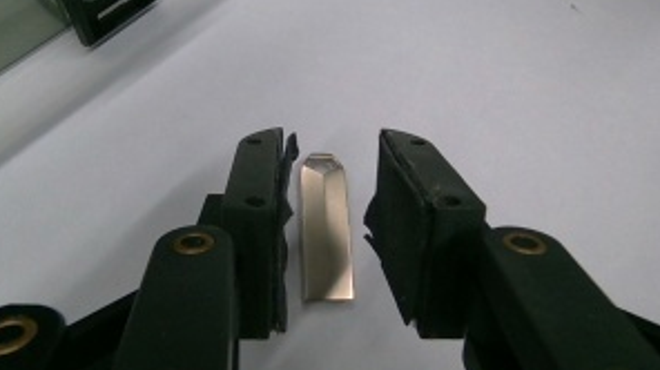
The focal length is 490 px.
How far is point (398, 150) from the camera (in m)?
0.089
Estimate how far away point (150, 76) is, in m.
0.135
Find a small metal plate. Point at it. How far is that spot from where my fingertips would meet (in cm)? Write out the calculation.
Where the fingertips would meet: pixel (342, 180), depth ≈ 11.2 cm
Small metal plate: pixel (326, 226), depth ≈ 12.6 cm
Forward = object depth - fingertip depth = 12.6 - 11.2 = 1.4 cm
Right of the fingertips ≈ -0.3 cm
Down from the fingertips ≈ 1.2 cm
Total distance = √(forward² + right² + down²) = √(1.4² + (-0.3)² + 1.2²) = 1.9 cm
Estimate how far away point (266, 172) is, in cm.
8.5
